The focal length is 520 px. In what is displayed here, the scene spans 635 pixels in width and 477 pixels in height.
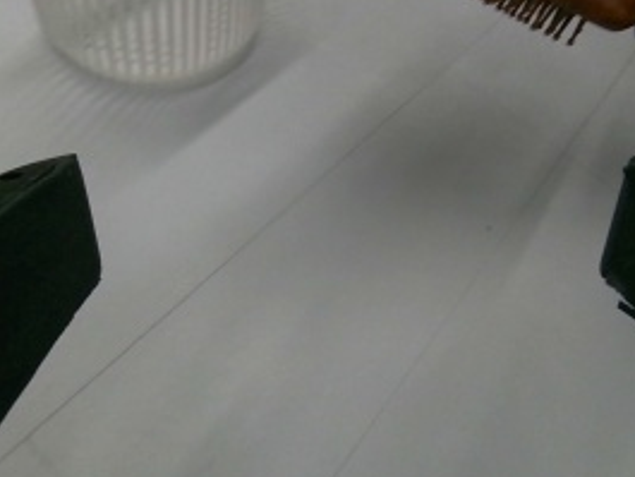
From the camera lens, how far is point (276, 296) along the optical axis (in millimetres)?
232

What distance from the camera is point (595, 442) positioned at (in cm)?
23.2

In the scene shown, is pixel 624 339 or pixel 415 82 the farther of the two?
pixel 415 82

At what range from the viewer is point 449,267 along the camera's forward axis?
26.1 cm

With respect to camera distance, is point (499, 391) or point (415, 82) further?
point (415, 82)

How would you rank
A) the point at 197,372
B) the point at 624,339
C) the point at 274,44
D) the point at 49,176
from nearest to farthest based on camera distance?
the point at 49,176, the point at 197,372, the point at 624,339, the point at 274,44

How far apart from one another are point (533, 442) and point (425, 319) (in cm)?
6.8

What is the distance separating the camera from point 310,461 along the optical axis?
201 mm

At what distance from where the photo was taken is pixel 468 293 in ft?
0.84

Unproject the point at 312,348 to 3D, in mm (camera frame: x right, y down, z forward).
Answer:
(-2, 47, 223)

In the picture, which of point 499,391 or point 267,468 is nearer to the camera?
point 267,468

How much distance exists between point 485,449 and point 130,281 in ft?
0.54

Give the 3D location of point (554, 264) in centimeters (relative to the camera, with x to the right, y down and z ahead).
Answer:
(12.6, 1.4, 27.7)

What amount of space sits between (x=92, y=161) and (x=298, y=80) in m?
0.12

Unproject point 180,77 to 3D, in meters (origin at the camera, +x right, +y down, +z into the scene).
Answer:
(-0.072, -0.085, 0.273)

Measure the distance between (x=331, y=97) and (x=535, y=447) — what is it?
0.675 feet

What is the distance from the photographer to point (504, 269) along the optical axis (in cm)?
26.7

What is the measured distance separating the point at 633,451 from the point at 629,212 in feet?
0.67

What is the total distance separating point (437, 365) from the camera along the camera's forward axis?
0.764ft

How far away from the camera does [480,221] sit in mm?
279

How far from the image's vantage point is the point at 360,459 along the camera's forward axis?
20.6cm

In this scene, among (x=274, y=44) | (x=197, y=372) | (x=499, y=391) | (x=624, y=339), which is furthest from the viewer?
(x=274, y=44)

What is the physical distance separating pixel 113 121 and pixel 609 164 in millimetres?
296
